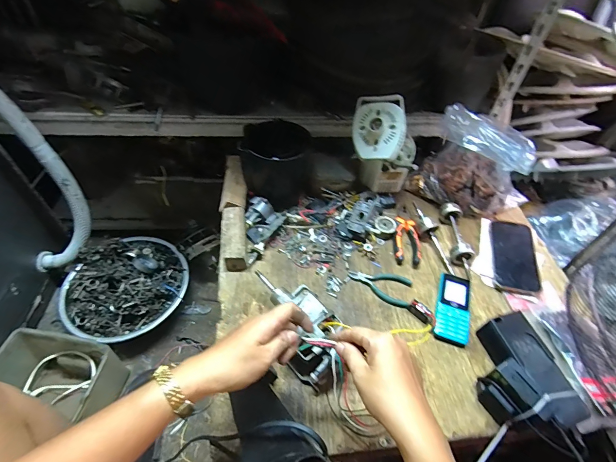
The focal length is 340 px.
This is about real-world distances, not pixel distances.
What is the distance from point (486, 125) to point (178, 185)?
77.2 centimetres

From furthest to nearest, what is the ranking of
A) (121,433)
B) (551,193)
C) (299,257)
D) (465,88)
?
(551,193), (465,88), (299,257), (121,433)

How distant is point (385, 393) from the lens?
319 millimetres

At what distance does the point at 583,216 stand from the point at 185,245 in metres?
0.98

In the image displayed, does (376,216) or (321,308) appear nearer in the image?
(321,308)

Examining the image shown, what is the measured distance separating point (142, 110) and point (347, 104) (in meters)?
0.47

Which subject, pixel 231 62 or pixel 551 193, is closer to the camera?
pixel 231 62

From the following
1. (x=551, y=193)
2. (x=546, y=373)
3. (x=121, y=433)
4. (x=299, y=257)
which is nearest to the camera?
(x=121, y=433)

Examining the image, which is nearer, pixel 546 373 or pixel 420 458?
pixel 420 458

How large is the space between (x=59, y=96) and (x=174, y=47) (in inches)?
10.88

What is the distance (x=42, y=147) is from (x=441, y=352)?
0.88m

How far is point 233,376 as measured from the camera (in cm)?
33.1

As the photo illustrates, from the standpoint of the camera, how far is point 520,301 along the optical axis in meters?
0.60

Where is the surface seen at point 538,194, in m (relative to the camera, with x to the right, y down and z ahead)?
(0.659, -0.104, 0.967)

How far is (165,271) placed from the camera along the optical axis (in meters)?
0.88

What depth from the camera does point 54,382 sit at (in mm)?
776

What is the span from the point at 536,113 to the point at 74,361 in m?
1.27

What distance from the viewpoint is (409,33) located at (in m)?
0.74

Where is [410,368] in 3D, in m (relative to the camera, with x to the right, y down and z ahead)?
(0.102, 0.136, 0.335)

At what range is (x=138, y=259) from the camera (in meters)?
0.87

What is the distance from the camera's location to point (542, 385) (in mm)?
461

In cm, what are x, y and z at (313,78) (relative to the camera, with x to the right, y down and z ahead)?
(1.3, -35.2, 78.0)

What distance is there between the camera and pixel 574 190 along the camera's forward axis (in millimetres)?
918
